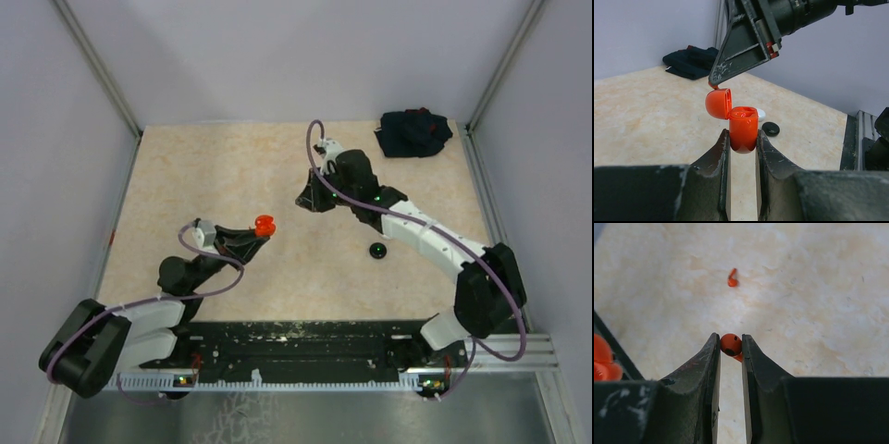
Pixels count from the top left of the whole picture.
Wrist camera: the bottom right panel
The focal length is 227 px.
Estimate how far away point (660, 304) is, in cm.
44.9
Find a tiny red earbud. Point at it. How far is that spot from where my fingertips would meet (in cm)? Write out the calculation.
Where the fingertips would meet: pixel (733, 338), depth ≈ 14.9 cm
Tiny red earbud: pixel (730, 344), depth ≈ 13.9 cm
Forward = object depth - fingertip depth = 13.9 - 14.9 = -1.0 cm
Right of the fingertips ≈ -0.2 cm
Down from the fingertips ≈ 0.3 cm
Distance = √(forward² + right² + down²) = √((-1.0)² + (-0.2)² + 0.3²) = 1.1 cm
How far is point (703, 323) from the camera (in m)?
0.395
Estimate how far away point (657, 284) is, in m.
0.460
